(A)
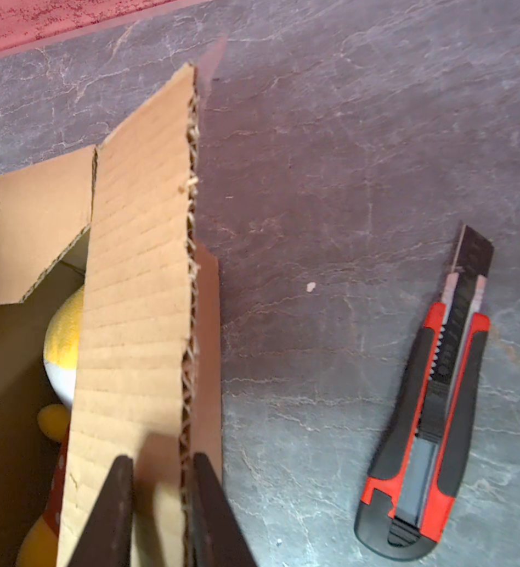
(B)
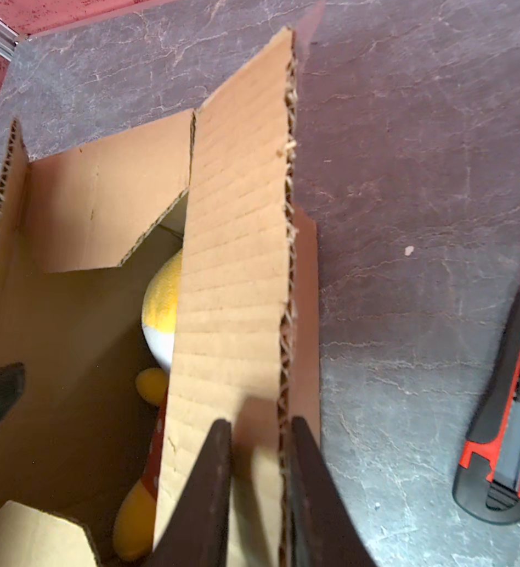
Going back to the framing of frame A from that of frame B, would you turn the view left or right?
right
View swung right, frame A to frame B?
no
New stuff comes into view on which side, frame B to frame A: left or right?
right
